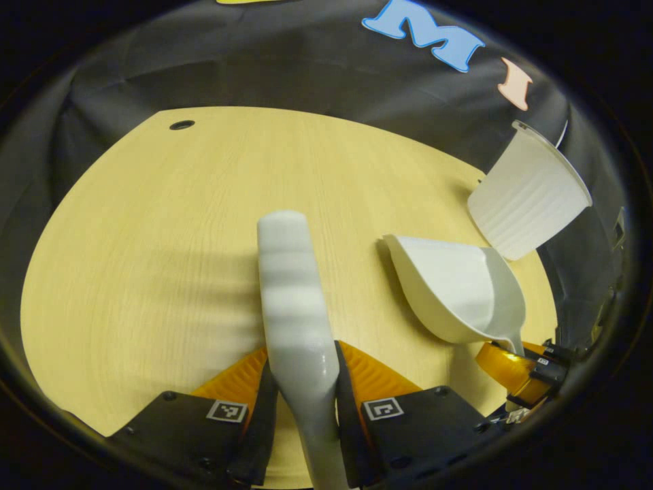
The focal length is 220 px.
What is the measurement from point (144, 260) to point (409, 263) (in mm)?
264

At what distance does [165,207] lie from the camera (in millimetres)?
204

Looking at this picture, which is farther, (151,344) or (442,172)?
(442,172)

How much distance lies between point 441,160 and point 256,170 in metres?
0.571

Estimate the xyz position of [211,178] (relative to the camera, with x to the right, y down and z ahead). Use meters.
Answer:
(-0.156, -0.105, 0.253)

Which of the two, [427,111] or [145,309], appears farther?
[427,111]

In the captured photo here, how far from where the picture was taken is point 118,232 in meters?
0.161

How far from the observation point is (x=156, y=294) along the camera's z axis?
146 mm

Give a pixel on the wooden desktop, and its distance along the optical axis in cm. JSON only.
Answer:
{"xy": [154, 258], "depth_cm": 16.4}

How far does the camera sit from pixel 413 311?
0.201 metres

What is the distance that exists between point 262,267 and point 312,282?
35 millimetres

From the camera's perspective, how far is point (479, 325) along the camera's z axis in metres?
0.215

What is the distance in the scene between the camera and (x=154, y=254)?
0.167 metres

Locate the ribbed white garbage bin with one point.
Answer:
(528,194)

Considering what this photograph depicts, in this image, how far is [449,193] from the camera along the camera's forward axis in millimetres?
422

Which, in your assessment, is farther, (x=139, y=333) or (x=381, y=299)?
(x=381, y=299)

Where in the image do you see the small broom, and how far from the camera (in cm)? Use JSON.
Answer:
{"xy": [294, 299], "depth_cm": 12.5}

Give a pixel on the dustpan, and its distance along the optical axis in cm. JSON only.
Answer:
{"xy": [453, 289], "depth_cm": 24.5}

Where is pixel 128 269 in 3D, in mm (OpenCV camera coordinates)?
(-195, 28, 145)

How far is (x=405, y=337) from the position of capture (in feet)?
0.633

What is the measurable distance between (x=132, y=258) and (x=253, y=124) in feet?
1.313
